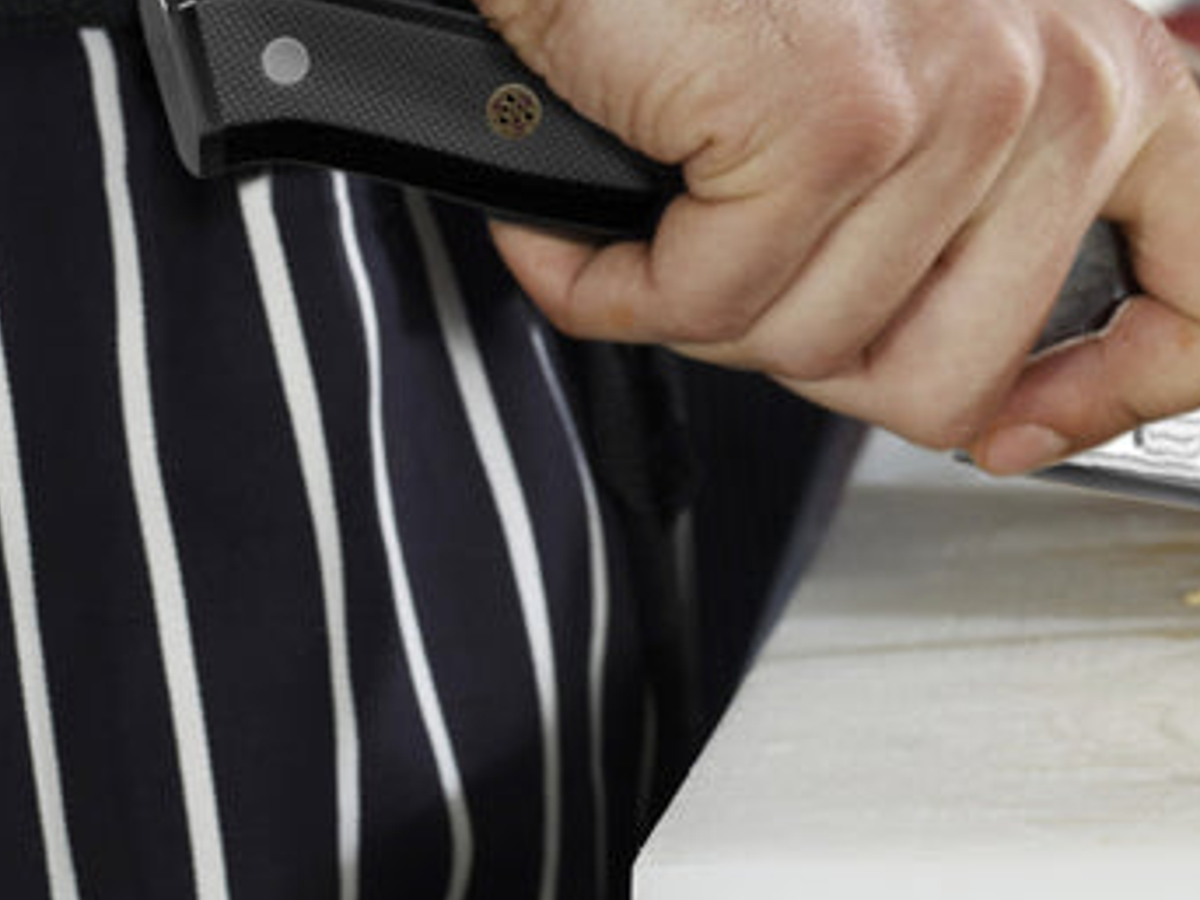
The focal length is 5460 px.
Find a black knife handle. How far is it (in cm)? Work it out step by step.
Location: (432, 113)
Edges: (145, 29), (1110, 309)
Apparent span = √((1110 − 145)² + (309 − 29)²) = 1005 px
True span ≈ 14.1 cm
Depth = focal length × true span / apparent span = 5460 × 14.1 / 1005 = 76.6 cm
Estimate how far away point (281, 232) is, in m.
0.788
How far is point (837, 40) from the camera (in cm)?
74.3
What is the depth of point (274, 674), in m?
0.778
